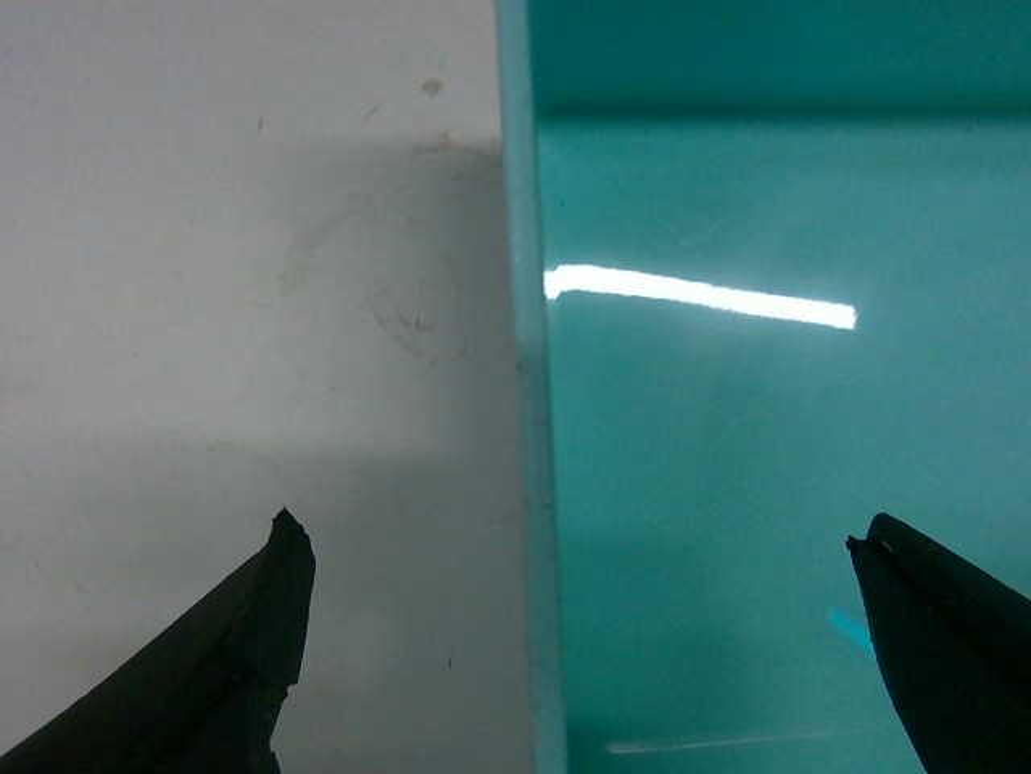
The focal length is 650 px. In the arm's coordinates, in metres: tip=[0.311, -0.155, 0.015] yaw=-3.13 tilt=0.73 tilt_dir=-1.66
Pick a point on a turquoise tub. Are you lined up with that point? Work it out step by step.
Turquoise tub: at (770, 197)
Spot straight below the gripper: (543, 540)
Gap right in the image: about 0.066 m
Gap up in the image: about 0.092 m
Image right, in the arm's axes = (cos(yaw), sin(yaw)) = (cos(-3.13), sin(-3.13)) = (-1.000, -0.012)
Image up, in the arm's axes = (-sin(yaw), cos(yaw)) = (0.012, -1.000)
Move = gap right * image right + gap up * image up = 0.066 * (-1.000, -0.012) + 0.092 * (0.012, -1.000) = (-0.065, -0.093) m
Target = tip + move = (0.311, -0.155) + (-0.065, -0.093) = (0.246, -0.248) m
Length of the move = sqrt((-0.065)^2 + (-0.093)^2) = 0.113 m
Lined up (within 0.02 m)? 0.113 >= 0.02, so no
